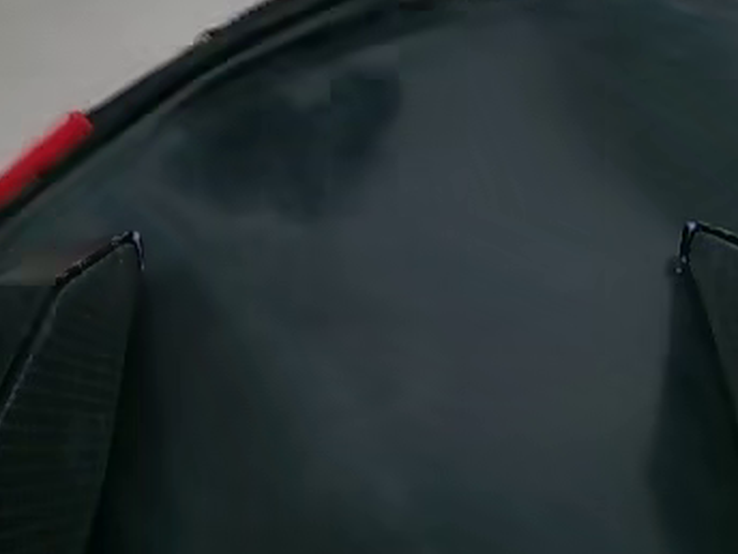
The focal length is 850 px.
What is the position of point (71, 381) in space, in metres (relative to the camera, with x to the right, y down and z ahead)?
(-0.027, 0.010, 0.078)

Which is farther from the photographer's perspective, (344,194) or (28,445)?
(344,194)

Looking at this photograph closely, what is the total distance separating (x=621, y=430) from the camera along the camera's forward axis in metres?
0.099

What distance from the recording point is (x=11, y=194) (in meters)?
0.107

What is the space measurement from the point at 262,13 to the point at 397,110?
2.7cm

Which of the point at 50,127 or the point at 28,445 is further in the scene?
the point at 50,127

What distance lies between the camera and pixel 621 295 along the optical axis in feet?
0.348

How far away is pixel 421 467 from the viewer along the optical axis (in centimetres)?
9.5

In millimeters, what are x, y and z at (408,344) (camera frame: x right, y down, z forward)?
(4, 8, 100)

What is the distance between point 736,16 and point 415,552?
0.090 metres

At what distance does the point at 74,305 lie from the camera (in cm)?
7.8

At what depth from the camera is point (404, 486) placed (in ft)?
0.308

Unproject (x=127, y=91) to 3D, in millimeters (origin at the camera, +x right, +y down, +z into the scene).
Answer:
(-34, -26, 115)

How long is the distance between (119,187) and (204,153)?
12mm

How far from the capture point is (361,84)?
119 millimetres

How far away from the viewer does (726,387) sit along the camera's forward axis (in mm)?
97

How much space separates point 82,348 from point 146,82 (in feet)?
0.160

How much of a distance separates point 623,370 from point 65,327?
63 mm

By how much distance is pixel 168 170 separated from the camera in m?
0.110

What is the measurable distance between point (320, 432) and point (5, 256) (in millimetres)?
47
